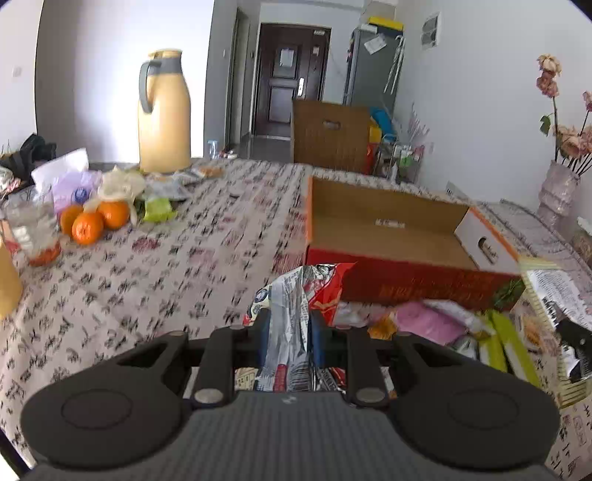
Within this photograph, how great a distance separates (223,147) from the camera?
11.003 ft

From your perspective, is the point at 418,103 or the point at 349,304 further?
the point at 418,103

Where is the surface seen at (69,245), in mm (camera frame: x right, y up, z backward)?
(-350, 3, -333)

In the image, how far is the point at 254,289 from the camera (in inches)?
12.41

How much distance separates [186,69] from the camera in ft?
7.198

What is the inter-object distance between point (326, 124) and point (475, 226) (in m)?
0.928

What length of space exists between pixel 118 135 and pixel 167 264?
10.389 ft

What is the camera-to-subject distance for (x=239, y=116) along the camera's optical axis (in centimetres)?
366.6

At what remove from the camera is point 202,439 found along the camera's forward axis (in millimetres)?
43

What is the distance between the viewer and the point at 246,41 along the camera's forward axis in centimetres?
317.8

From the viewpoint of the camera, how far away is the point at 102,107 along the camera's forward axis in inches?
92.41

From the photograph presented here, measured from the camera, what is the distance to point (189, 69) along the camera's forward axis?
219.7 centimetres

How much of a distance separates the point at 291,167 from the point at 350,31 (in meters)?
4.457

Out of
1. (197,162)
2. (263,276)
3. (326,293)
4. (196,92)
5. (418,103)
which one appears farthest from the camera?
(196,92)

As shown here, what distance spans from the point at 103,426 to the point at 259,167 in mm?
705

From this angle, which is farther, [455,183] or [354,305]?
[455,183]

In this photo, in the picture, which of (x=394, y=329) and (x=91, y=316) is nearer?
(x=394, y=329)

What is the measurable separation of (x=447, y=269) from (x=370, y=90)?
3.039 meters

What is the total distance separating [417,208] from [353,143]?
0.864 meters

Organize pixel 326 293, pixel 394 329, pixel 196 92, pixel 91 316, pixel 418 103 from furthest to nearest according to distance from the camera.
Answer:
1. pixel 196 92
2. pixel 418 103
3. pixel 91 316
4. pixel 394 329
5. pixel 326 293

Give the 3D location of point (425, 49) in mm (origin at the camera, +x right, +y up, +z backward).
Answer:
(1179, 1733, -1743)

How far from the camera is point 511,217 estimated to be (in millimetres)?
639

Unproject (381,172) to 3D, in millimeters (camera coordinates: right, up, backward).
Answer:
(765, 635, -2190)
